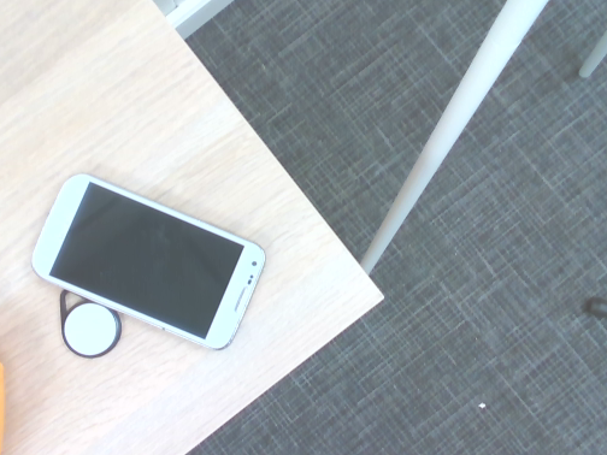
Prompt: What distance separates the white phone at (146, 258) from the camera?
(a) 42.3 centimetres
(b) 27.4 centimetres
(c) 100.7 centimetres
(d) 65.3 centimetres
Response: a

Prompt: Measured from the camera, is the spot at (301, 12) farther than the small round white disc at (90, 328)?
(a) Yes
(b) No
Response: a

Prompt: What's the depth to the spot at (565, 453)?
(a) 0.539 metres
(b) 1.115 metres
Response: b

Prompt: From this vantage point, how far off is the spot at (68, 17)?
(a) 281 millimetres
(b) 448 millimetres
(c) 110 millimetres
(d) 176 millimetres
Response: b

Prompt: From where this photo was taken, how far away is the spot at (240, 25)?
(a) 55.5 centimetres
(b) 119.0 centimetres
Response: b

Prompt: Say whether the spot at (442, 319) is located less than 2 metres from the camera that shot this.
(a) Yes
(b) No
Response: a

